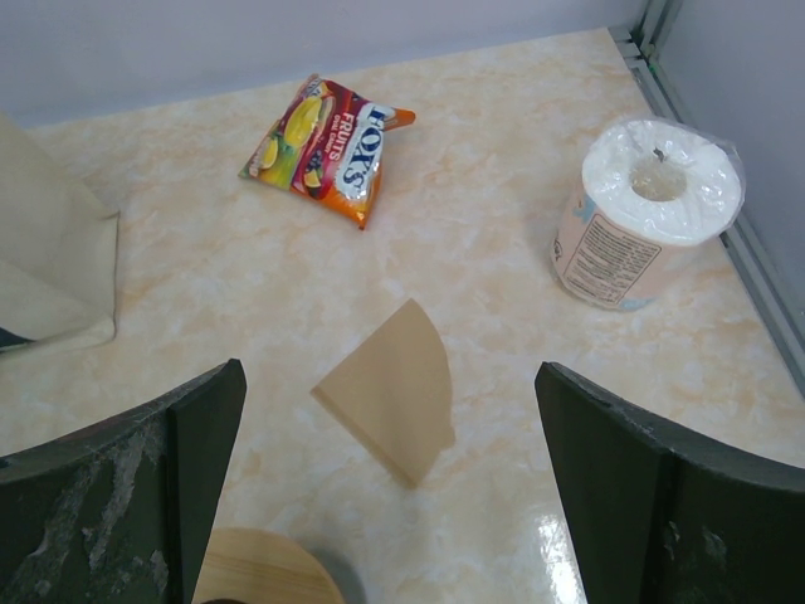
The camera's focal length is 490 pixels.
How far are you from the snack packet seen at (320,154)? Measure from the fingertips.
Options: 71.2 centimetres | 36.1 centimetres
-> 36.1 centimetres
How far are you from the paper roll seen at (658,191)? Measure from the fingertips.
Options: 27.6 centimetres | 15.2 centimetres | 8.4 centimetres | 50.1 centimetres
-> 27.6 centimetres
